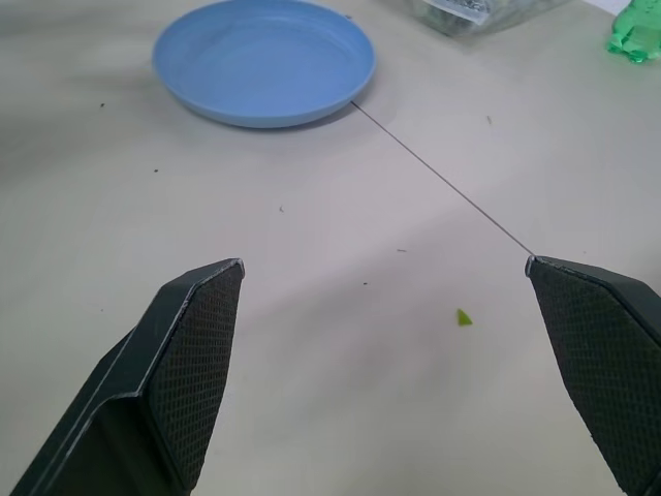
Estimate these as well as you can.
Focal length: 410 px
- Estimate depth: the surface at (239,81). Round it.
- About 15in.
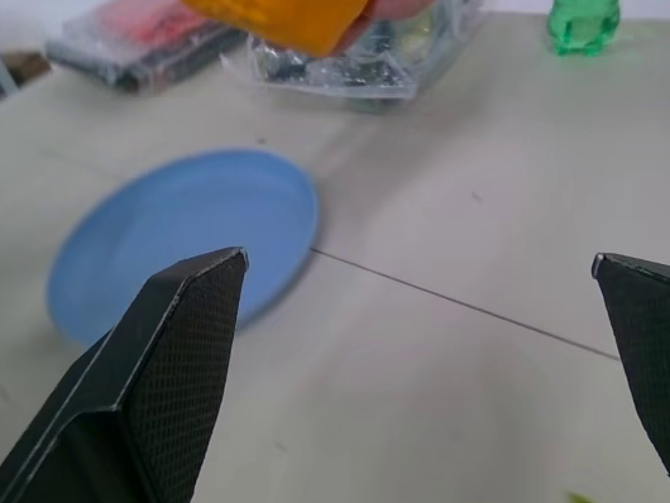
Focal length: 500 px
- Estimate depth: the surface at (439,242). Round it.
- About 13in.
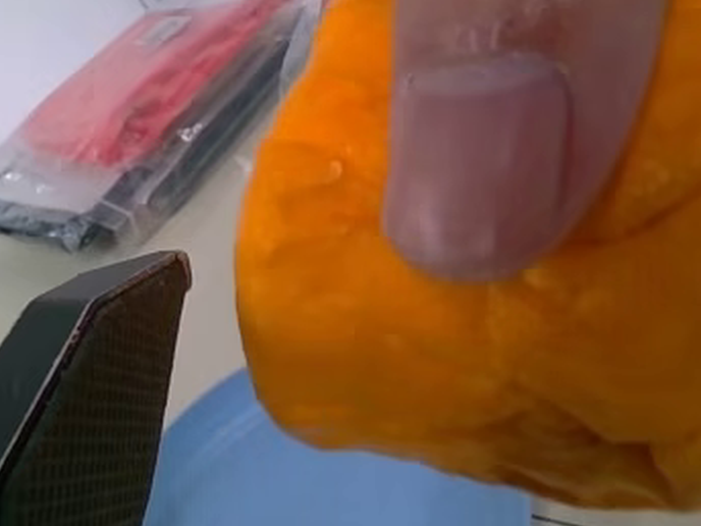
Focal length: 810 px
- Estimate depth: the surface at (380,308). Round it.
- About 3in.
